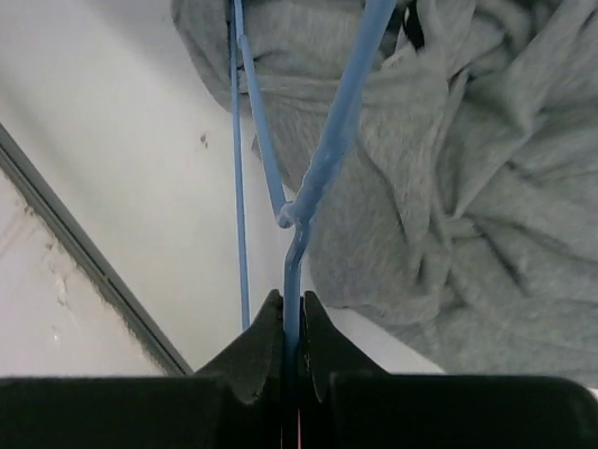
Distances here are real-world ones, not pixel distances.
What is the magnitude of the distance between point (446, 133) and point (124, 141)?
0.740 feet

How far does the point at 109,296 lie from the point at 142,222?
6.0 cm

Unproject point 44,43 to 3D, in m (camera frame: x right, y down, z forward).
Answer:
(-0.204, -0.145, 0.347)

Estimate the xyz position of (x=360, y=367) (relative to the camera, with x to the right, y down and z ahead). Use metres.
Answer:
(0.011, 0.027, 0.083)

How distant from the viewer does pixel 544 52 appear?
8.63 inches

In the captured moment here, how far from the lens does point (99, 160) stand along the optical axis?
32.7 cm

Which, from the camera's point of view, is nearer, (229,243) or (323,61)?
(323,61)

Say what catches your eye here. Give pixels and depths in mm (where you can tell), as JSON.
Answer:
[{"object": "hanger", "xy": [336, 139]}, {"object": "t-shirt", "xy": [492, 184], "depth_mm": 221}]

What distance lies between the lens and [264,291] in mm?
286

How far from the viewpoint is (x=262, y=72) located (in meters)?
0.254

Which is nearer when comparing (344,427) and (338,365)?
(344,427)

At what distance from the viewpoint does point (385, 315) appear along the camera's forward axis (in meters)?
0.251

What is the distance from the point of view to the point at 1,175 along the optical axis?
1.136 ft

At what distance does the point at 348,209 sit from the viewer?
242 mm

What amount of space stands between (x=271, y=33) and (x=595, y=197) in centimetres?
18.5

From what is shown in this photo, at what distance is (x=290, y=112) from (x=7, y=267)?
26.1 cm

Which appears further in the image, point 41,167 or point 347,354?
point 41,167

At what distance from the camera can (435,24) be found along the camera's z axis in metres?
0.221
